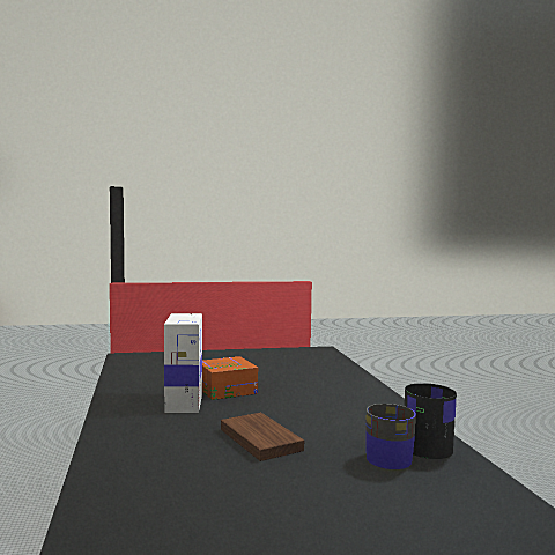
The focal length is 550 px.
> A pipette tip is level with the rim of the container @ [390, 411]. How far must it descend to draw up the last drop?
58 mm
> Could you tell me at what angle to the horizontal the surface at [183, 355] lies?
90°
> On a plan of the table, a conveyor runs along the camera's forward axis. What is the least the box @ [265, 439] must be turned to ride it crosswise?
59°
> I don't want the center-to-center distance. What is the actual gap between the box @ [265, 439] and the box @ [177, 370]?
75 mm
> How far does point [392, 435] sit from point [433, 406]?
70 mm
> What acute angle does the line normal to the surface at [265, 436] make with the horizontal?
90°
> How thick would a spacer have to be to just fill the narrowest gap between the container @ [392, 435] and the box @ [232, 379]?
264 mm
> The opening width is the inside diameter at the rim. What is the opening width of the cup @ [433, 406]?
61 mm
